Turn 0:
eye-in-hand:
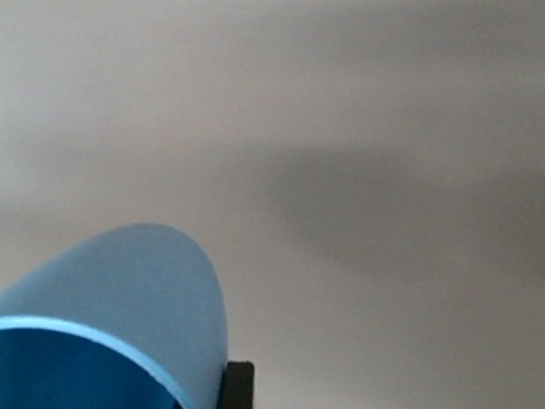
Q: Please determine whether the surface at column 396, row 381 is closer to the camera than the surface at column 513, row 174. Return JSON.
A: {"result": false}
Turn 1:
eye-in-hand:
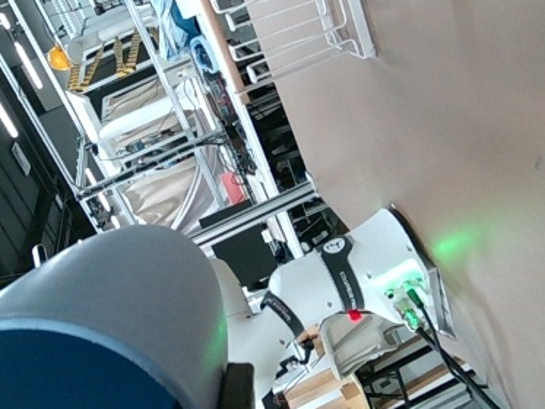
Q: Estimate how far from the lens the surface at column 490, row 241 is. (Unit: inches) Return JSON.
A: {"result_in": 26.5}
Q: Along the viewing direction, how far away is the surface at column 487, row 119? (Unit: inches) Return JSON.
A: {"result_in": 21.7}
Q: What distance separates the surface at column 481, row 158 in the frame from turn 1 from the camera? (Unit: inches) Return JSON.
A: {"result_in": 23.7}
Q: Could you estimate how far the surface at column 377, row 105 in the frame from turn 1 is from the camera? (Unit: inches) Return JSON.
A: {"result_in": 33.2}
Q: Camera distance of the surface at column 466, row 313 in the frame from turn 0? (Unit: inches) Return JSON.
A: {"result_in": 13.0}
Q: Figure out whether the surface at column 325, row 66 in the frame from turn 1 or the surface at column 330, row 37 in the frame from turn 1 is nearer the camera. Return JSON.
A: {"result": "surface at column 330, row 37 in the frame from turn 1"}
